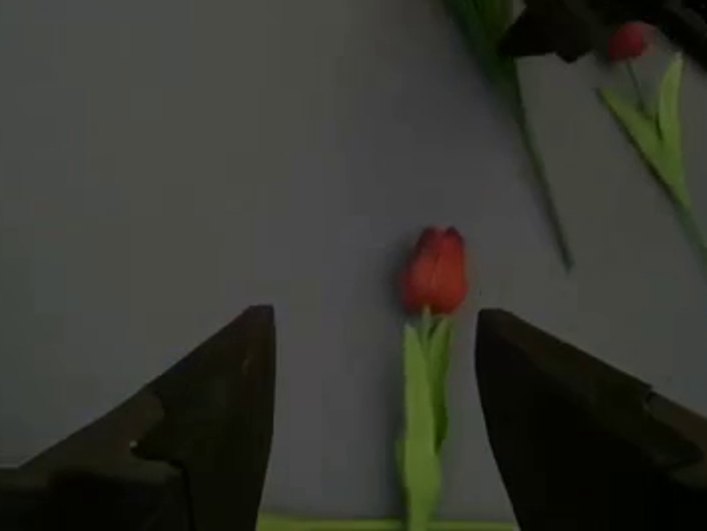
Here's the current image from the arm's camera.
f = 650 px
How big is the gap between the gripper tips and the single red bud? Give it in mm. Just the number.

210

